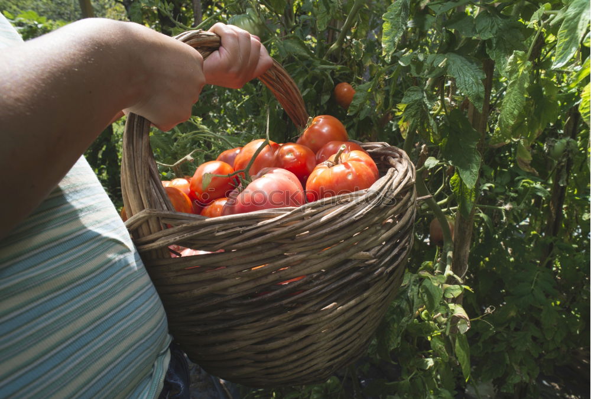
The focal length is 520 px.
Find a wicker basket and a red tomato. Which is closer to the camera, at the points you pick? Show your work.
Wicker basket: pixel (272, 255), depth ~ 60.2 cm
Red tomato: pixel (267, 192), depth ~ 71.0 cm
Depths: 60.2 < 71.0
Closer to the camera: wicker basket
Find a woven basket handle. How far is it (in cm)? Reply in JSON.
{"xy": [142, 153], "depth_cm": 63.1}
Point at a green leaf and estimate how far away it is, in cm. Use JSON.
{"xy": [512, 97], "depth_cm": 63.6}
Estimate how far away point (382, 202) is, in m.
0.660
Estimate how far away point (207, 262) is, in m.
0.602
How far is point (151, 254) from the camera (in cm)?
62.4
